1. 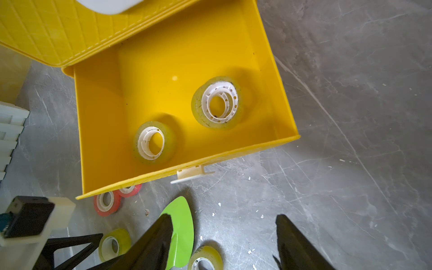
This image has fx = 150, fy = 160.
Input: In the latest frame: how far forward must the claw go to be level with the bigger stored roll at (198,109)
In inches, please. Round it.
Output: 4
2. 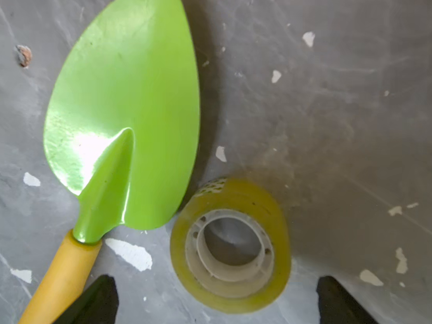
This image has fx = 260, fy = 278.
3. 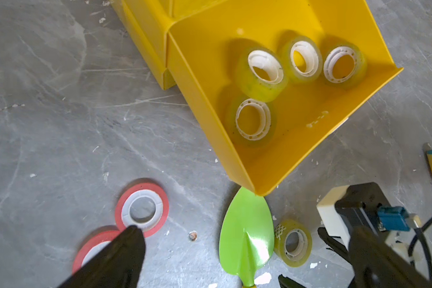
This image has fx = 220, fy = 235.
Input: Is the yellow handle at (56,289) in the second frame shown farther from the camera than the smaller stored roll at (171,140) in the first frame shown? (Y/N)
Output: N
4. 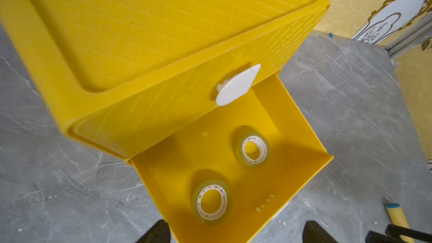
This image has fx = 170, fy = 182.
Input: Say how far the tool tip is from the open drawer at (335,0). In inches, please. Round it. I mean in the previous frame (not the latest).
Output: 9
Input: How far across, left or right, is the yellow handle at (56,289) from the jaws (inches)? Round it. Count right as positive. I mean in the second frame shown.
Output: -3
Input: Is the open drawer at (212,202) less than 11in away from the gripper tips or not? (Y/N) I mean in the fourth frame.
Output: Y
